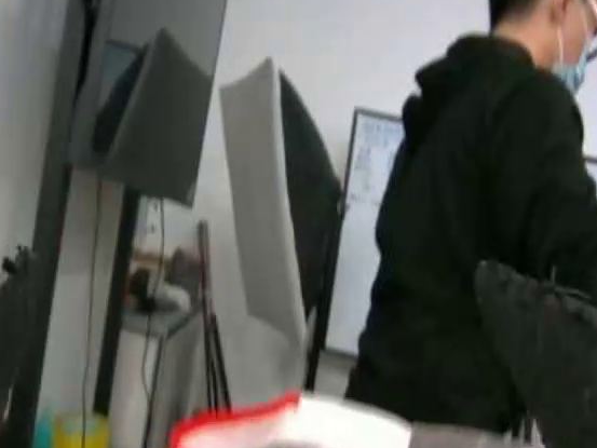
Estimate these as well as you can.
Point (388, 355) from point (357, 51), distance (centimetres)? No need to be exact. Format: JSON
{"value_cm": 201}
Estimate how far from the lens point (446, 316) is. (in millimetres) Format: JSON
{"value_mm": 937}
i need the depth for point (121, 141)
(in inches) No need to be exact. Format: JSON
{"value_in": 36}
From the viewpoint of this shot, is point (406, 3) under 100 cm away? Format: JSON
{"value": false}
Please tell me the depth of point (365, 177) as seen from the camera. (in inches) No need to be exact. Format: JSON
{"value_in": 106}
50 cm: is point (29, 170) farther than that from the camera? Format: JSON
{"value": true}
